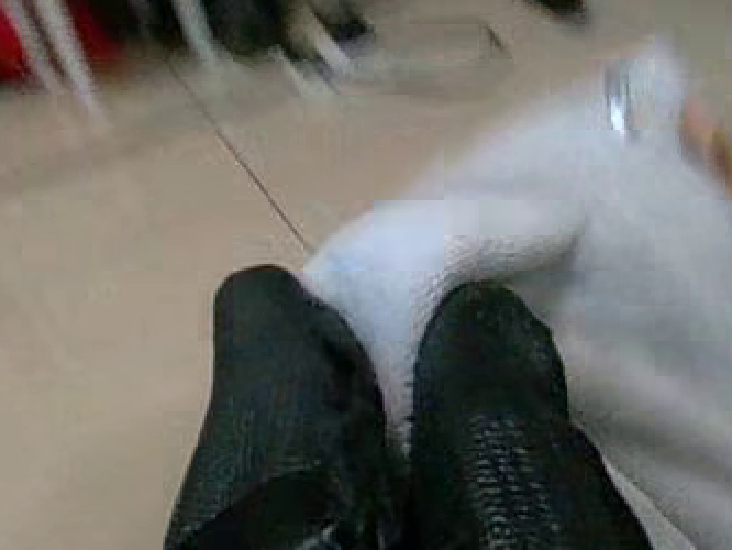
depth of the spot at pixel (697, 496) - 11.1 centimeters
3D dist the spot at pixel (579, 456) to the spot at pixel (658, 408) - 4.9 centimeters
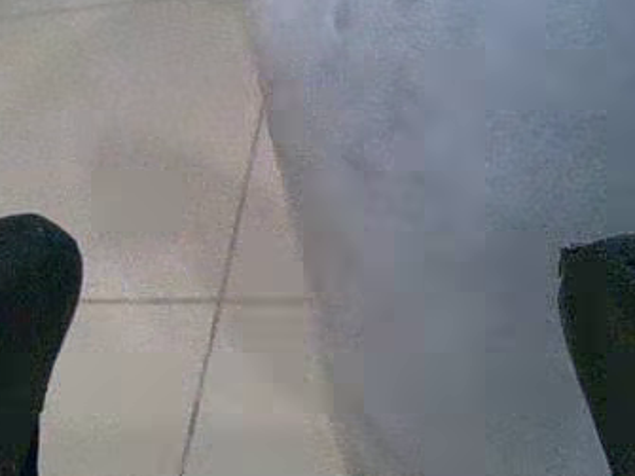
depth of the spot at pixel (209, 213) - 79.8 centimeters
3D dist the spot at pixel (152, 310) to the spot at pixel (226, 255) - 9.0 centimeters
